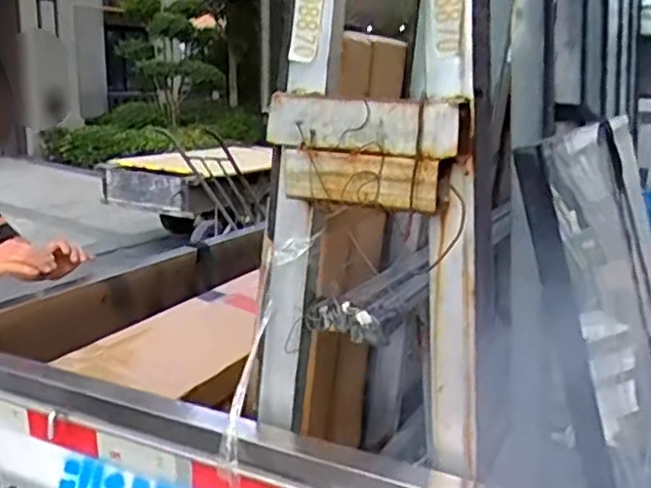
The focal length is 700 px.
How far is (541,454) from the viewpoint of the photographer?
1352mm

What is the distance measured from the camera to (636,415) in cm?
160.8

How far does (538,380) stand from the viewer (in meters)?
1.30

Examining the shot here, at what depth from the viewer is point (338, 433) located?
1392 mm

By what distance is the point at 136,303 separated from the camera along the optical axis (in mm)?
1753

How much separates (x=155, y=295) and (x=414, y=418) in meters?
0.80

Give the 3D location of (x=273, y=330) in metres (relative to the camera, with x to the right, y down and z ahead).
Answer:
(-0.068, 0.114, 0.919)

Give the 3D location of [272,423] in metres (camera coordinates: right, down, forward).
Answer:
(-0.071, 0.243, 0.943)

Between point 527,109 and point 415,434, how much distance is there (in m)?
0.65

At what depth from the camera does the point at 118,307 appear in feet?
5.66

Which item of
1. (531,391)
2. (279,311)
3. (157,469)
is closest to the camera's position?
(279,311)

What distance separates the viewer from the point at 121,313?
1726 mm

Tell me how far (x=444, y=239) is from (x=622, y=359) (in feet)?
4.17

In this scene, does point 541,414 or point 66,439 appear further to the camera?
point 541,414

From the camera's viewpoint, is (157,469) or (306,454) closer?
(306,454)

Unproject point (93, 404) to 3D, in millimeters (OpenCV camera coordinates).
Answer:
(-338, 233, 1012)

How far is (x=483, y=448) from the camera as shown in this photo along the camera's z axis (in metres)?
1.40

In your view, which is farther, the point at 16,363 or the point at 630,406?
the point at 630,406

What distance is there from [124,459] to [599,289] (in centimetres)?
117.3

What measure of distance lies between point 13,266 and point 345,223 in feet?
2.44

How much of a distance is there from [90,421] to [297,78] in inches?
23.29

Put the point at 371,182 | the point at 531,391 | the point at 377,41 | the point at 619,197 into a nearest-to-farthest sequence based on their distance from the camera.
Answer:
the point at 371,182 → the point at 377,41 → the point at 531,391 → the point at 619,197

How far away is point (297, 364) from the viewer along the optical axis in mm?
921
